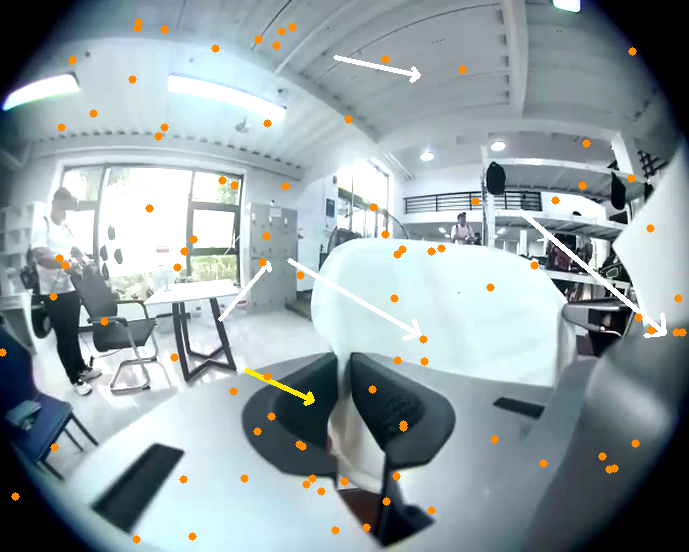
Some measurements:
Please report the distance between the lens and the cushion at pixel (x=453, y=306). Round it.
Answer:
23cm
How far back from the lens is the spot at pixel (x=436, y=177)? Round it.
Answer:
754cm
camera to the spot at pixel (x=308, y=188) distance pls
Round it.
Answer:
437cm
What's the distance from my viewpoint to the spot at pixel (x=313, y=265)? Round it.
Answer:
417cm
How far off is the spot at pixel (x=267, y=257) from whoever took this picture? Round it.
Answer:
323cm
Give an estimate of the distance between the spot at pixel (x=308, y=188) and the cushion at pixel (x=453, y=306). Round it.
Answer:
494cm
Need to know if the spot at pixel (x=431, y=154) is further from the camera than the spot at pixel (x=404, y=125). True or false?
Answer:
true
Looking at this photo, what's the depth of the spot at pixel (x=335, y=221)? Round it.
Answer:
536cm
